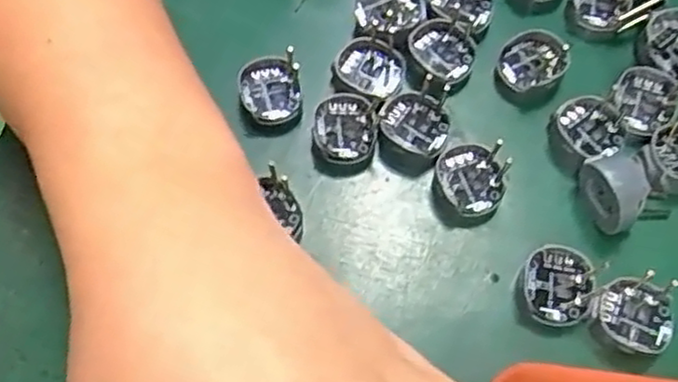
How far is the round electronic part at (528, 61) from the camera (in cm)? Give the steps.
Endpoints: (497, 61), (569, 60)
True size ≈ 3.0 cm
Apparent size = sqrt((569 - 497)^2 + (61 - 60)^2) = 72 px
Focal length ≈ 720 px
Distance = focal length * true size / apparent size = 720 * 3.0 / 72 = 30.0 cm
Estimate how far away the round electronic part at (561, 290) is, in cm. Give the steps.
Endpoints: (557, 244), (557, 327)
True size ≈ 3.0 cm
Apparent size = 327 - 244 = 83 px
Distance = focal length * true size / apparent size = 720 * 3.0 / 83 = 26.0 cm
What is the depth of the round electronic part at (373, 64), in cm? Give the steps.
Endpoints: (331, 67), (405, 67)
True size ≈ 3.0 cm
Apparent size = 405 - 331 = 74 px
Distance = focal length * true size / apparent size = 720 * 3.0 / 74 = 29.2 cm
